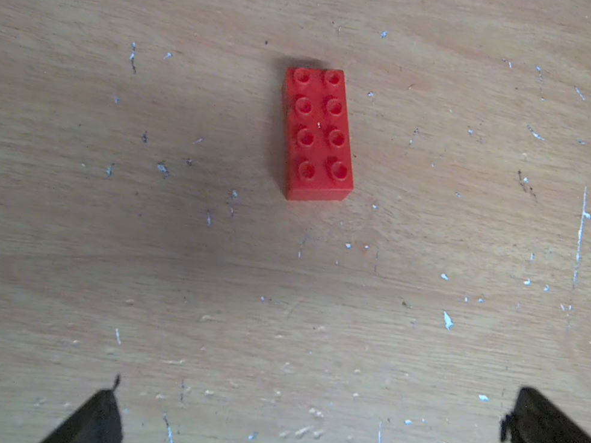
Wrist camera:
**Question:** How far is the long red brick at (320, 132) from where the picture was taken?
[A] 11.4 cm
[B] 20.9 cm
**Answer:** B

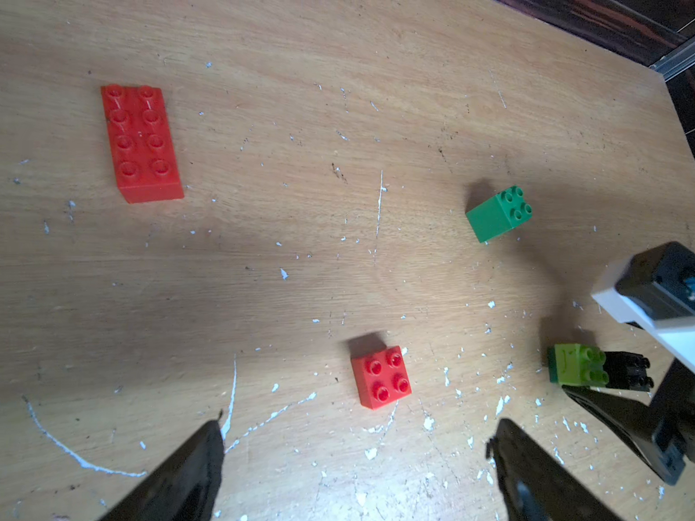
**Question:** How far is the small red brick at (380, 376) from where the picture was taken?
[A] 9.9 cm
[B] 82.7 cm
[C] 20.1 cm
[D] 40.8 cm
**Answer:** C

